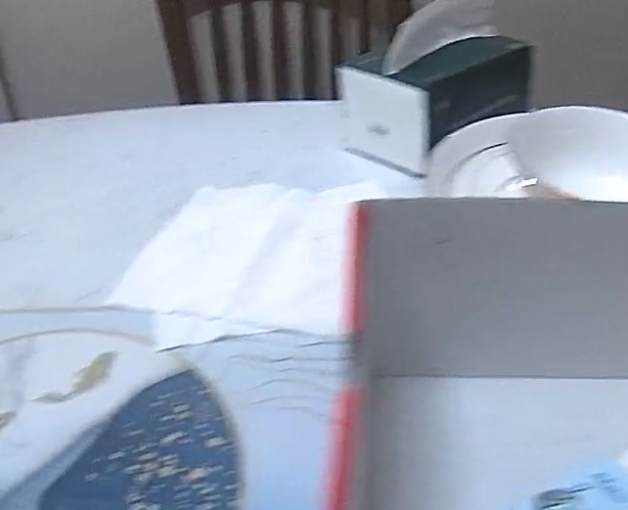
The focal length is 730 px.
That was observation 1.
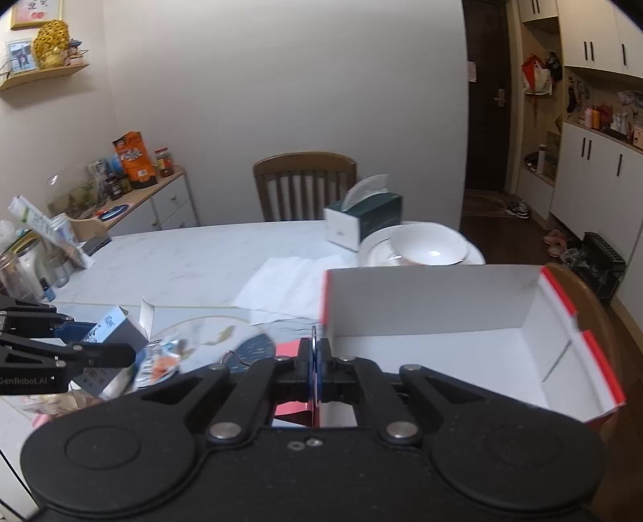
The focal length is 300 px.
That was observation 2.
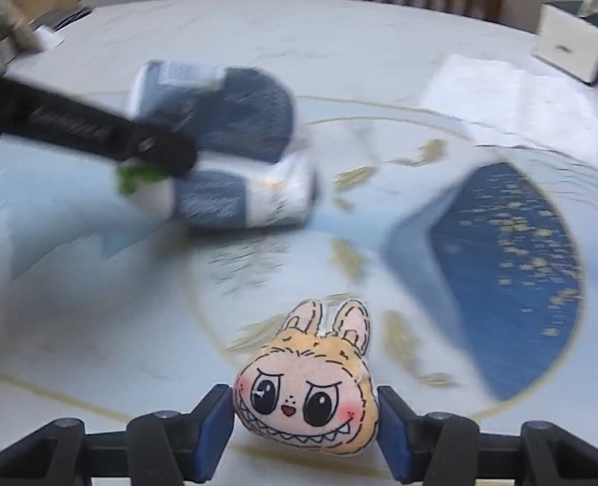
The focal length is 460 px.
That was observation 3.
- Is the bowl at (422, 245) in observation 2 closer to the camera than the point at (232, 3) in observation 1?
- Yes
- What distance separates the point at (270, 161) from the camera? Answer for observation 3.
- 261mm
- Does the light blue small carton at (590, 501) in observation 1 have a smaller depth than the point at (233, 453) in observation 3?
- No
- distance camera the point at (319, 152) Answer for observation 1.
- 599mm
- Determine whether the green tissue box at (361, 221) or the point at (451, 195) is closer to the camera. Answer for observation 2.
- The green tissue box at (361, 221)
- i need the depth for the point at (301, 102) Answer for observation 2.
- 1085mm
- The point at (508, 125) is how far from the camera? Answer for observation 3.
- 354mm
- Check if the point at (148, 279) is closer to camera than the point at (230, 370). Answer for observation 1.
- No
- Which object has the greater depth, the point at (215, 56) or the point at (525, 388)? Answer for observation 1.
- The point at (215, 56)
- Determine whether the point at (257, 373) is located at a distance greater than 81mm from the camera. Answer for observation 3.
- Yes
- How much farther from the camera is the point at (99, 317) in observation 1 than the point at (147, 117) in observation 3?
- 228mm
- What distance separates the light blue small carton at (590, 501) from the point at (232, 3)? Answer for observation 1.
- 1158mm
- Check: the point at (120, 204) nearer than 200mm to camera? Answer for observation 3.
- No
